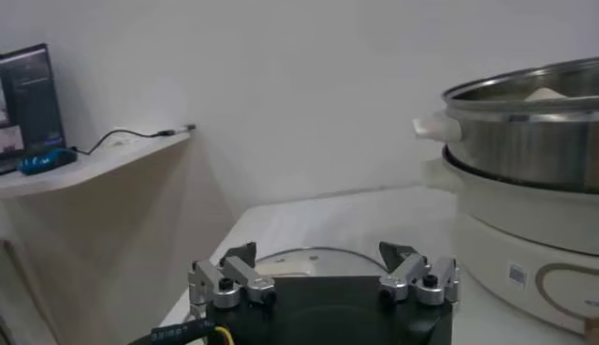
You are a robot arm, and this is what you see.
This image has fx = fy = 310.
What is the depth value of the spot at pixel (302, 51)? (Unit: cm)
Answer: Around 63.3 cm.
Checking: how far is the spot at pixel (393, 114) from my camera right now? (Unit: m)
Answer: Around 0.644 m.
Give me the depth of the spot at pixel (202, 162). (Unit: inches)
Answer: Around 29.3 in.
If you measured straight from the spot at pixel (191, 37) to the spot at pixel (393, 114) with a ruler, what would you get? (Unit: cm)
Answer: Around 46.4 cm.
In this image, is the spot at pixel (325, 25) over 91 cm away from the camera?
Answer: No.
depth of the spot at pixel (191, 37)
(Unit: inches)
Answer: Around 25.9 in.
